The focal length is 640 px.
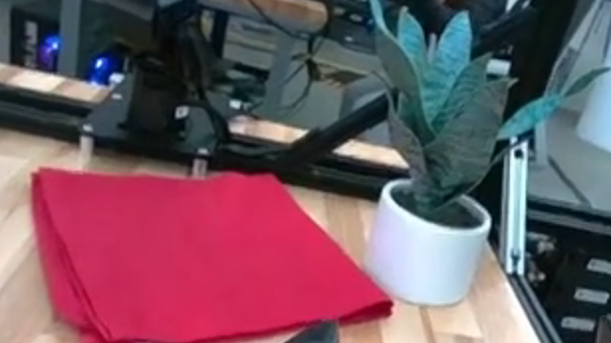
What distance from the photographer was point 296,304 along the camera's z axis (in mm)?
474

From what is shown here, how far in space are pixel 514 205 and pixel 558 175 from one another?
133.01 inches

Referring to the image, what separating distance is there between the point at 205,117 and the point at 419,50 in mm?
283

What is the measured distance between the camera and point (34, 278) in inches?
18.09

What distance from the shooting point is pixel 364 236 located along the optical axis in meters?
0.622

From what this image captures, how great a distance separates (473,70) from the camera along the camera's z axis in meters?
0.474

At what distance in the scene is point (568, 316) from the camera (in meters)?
0.749

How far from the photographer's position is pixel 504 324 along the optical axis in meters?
0.523

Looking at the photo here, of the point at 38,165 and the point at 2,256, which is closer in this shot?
the point at 2,256

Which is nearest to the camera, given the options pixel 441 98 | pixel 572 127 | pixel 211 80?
pixel 441 98

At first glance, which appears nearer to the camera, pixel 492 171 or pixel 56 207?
pixel 56 207

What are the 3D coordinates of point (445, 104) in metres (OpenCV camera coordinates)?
(0.110, -0.052, 0.497)

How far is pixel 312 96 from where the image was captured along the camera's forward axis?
317.1cm

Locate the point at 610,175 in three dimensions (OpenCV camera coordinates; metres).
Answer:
(2.005, 0.015, 4.006)

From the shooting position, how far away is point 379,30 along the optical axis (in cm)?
48.5

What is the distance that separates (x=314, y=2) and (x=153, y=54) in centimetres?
135.1

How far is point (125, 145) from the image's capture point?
2.185ft

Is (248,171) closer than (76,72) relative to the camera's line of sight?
Yes

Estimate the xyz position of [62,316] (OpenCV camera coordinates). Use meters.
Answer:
(-0.150, 0.092, 0.422)

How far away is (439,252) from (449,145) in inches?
3.49

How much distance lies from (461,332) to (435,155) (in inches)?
5.65

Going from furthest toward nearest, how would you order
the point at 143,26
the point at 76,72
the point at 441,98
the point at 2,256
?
1. the point at 76,72
2. the point at 143,26
3. the point at 441,98
4. the point at 2,256

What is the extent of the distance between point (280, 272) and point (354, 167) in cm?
24.6
